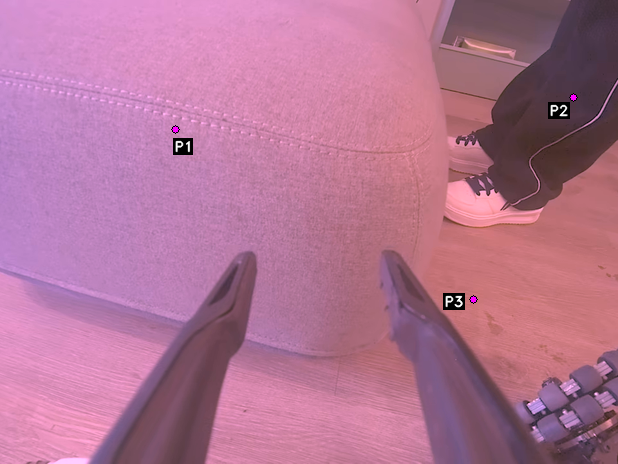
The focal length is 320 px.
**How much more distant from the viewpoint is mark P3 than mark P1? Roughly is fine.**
About 344 mm.

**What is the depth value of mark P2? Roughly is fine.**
About 505 mm.

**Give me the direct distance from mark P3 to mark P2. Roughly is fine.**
About 397 mm.

